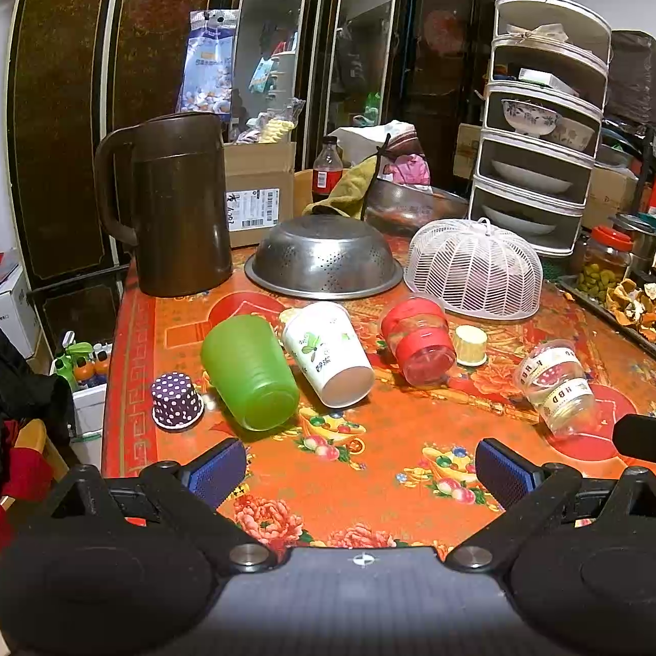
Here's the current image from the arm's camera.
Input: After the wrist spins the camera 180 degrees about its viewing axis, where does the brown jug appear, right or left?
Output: right
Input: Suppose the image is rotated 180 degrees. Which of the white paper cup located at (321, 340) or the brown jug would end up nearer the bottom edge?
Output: the brown jug
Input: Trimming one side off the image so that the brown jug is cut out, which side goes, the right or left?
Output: left
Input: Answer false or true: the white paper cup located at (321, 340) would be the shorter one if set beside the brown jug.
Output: true
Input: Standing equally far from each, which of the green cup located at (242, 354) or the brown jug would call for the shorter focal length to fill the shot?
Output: the brown jug
